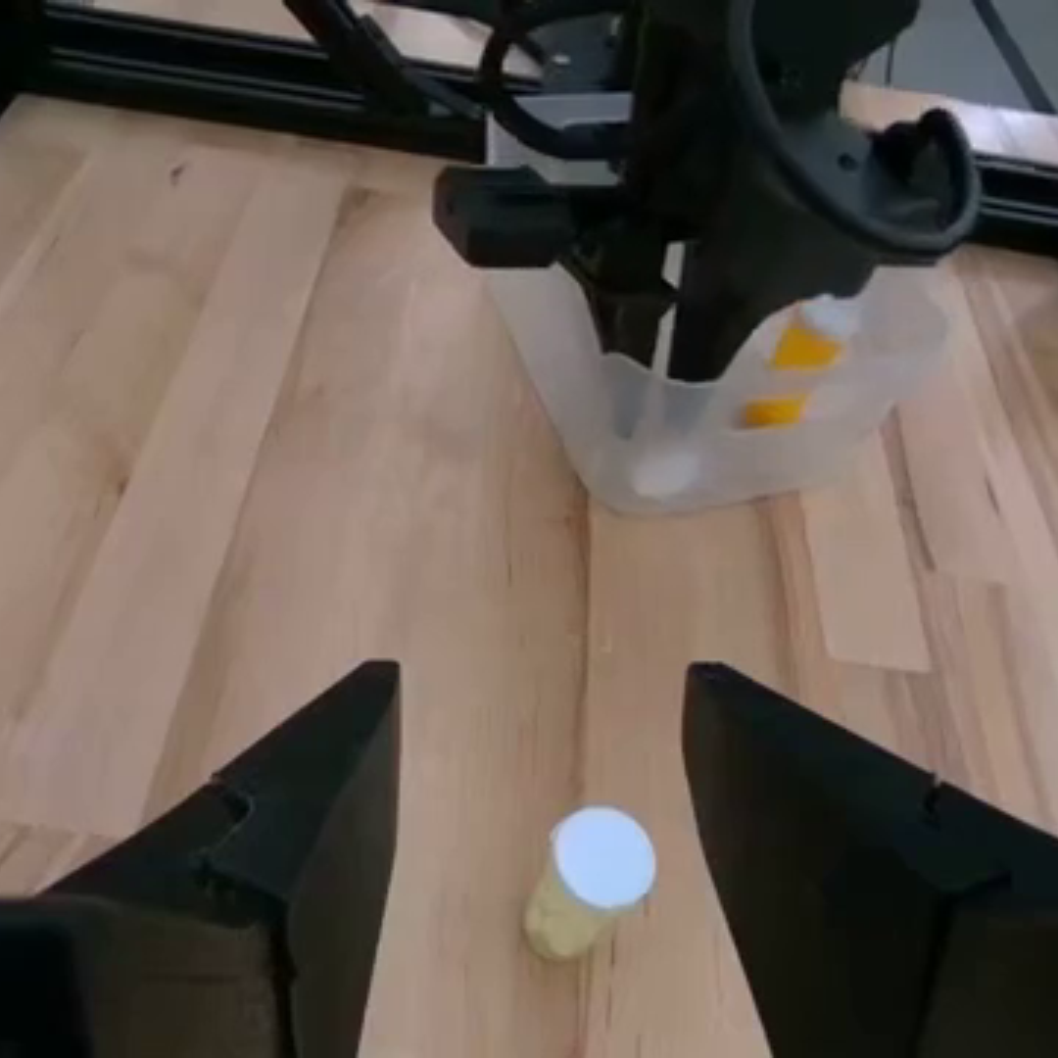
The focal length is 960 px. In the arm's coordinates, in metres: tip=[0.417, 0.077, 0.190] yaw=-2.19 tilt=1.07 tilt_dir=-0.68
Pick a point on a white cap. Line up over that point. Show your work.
White cap: at (603, 847)
Spot straight below the gripper: below the image
Offset right in the image: about 0.040 m
Offset up in the image: about 0.040 m
Image right, in the arm's axes = (cos(yaw), sin(yaw)) = (cos(-2.19), sin(-2.19)) = (-0.580, -0.814)
Image up, in the arm's axes = (-sin(yaw), cos(yaw)) = (0.814, -0.580)
Move = offset right * image right + offset up * image up = 0.040 * (-0.580, -0.814) + 0.040 * (0.814, -0.580) = (0.009, -0.056) m
New position = tip + move = (0.417, 0.077) + (0.009, -0.056) = (0.426, 0.021) m
Distance to move = sqrt(0.009^2 + (-0.056)^2) = 0.057 m
Already lined up (within 0.02 m)? 0.057 >= 0.02, so no
